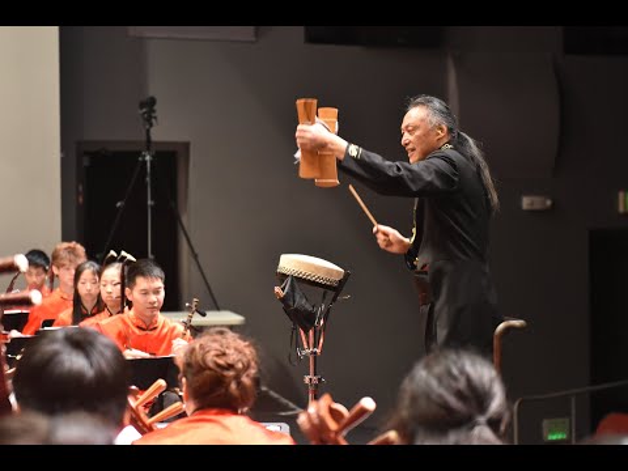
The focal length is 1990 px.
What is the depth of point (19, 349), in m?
7.836
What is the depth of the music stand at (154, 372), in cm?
641.8
